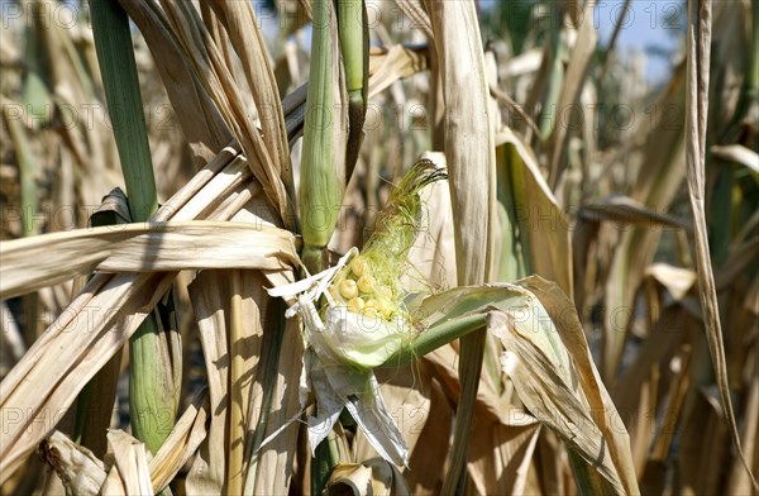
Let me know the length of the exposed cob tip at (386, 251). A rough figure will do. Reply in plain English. Looks like 85 mm.
